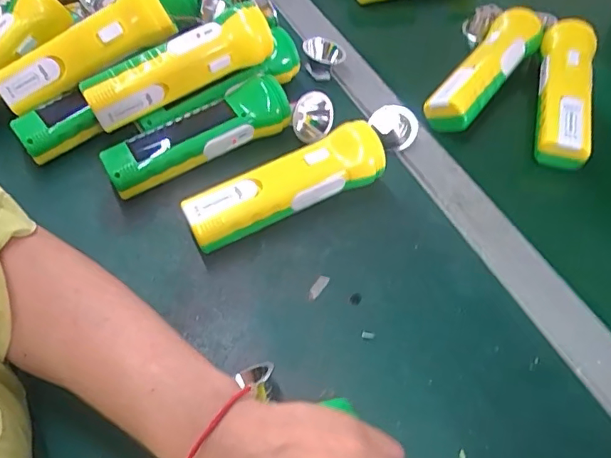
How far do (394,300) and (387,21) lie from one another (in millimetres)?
406

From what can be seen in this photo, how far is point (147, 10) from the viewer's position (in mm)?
434

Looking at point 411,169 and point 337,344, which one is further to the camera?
point 411,169

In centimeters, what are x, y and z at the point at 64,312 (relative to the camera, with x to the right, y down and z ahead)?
(-13.2, 4.6, 27.6)

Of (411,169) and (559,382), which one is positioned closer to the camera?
(559,382)

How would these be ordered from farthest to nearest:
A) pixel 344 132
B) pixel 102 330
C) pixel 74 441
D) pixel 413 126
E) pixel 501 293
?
pixel 413 126, pixel 344 132, pixel 501 293, pixel 74 441, pixel 102 330

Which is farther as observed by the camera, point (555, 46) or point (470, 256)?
point (555, 46)

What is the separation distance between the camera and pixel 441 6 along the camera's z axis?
2.123ft

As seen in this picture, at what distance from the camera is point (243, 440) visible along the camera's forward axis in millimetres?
235

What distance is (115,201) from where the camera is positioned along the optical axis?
42.8 cm

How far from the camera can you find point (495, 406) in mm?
331

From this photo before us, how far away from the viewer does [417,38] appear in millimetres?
654

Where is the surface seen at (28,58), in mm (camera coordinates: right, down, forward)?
(-239, -148, 440)

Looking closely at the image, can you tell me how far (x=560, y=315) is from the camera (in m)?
0.367

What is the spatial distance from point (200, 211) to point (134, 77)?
130 millimetres

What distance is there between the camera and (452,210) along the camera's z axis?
1.410 feet

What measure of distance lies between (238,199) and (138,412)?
18.3 cm

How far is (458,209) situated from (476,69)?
0.150 m

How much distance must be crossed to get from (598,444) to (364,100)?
13.49 inches

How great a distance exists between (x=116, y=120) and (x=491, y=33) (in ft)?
1.232

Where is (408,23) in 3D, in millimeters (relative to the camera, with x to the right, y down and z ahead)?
(128, -256, 643)

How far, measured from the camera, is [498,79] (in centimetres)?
48.7

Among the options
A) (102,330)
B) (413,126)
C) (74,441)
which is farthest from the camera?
(413,126)
